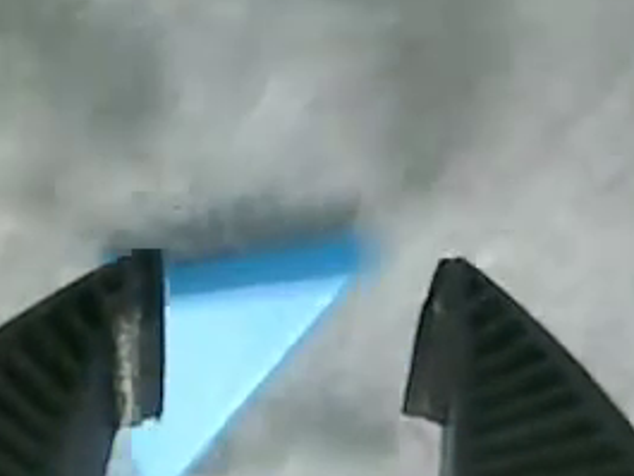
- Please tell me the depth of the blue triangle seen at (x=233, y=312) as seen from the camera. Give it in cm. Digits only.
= 13.7
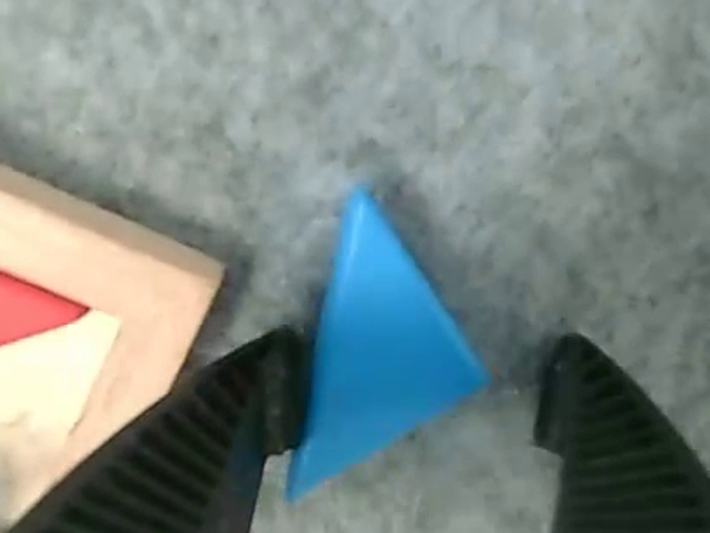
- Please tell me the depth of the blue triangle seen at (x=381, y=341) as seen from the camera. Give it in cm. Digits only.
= 11.0
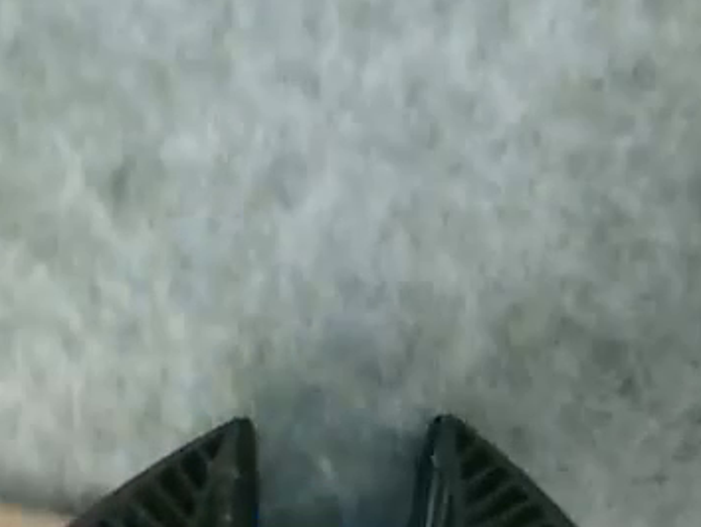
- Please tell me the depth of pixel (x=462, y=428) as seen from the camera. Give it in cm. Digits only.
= 11.7
